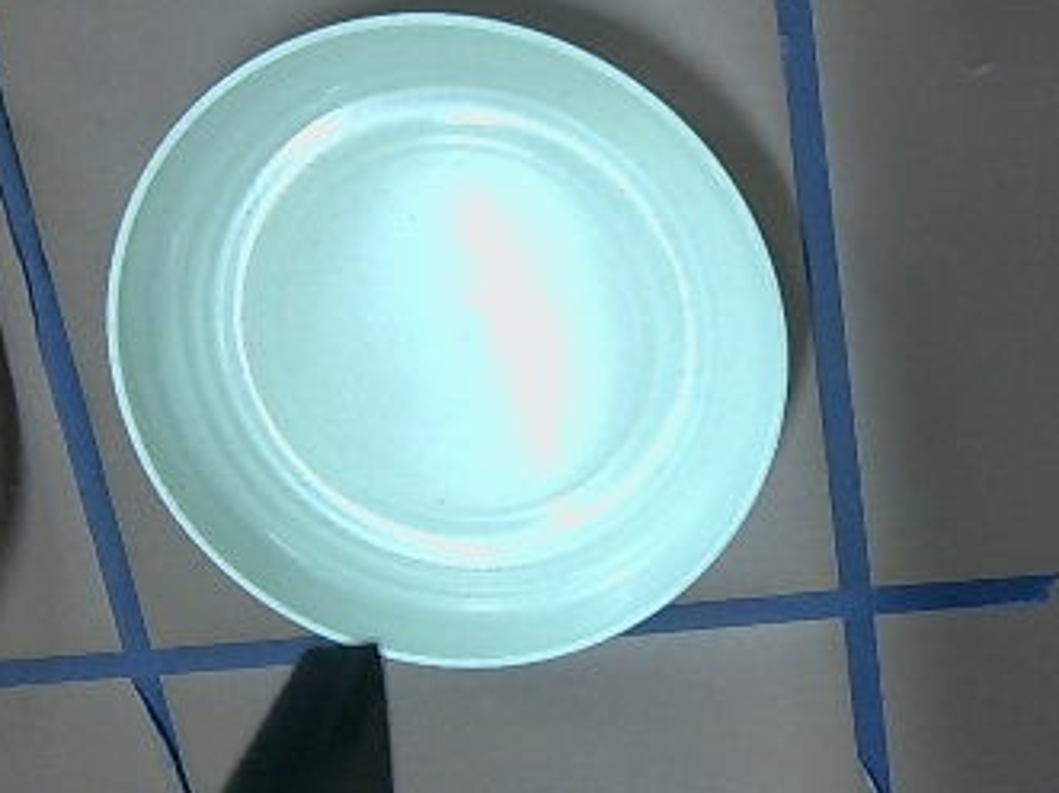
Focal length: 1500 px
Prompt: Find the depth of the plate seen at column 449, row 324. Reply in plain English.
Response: The camera is 445 millimetres from the plate seen at column 449, row 324.

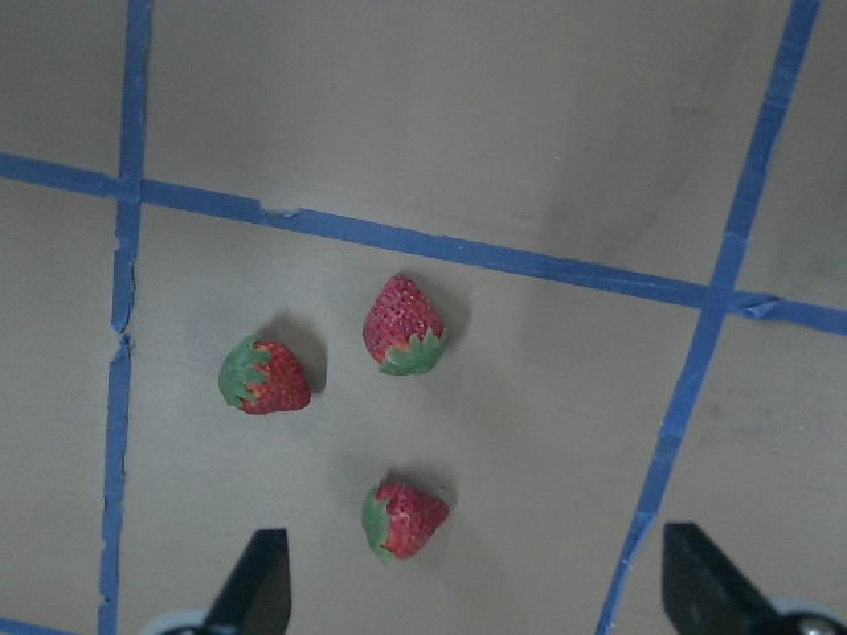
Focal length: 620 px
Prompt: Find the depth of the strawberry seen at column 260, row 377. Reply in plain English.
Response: The camera is 239 millimetres from the strawberry seen at column 260, row 377.

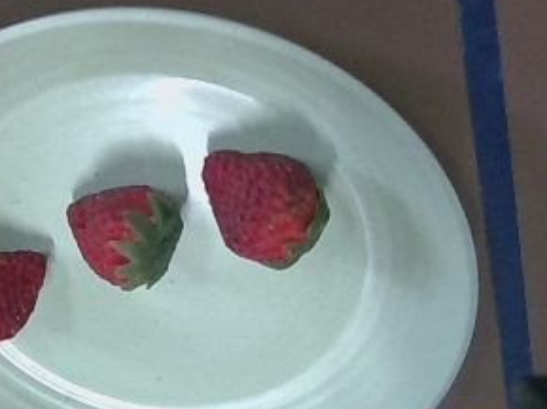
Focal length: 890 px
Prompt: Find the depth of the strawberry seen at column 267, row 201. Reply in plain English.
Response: The camera is 244 millimetres from the strawberry seen at column 267, row 201.

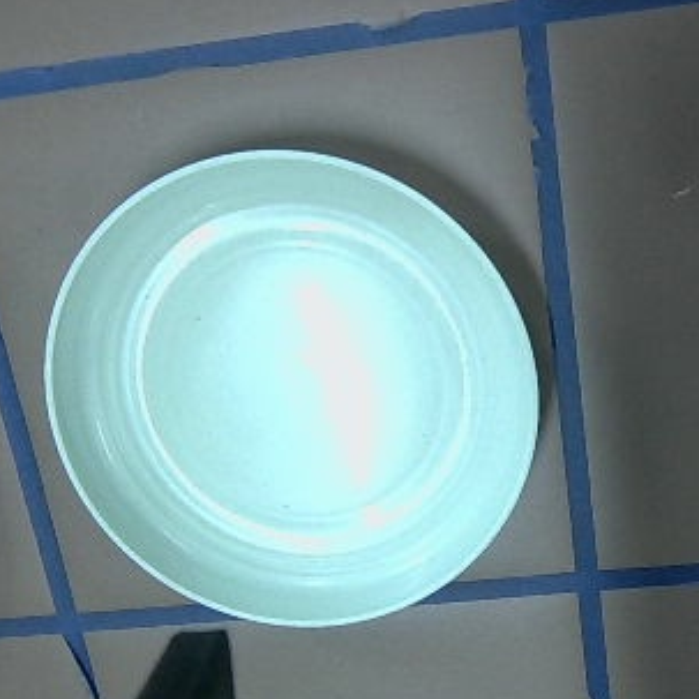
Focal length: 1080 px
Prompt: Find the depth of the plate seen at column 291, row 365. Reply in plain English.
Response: The camera is 440 millimetres from the plate seen at column 291, row 365.

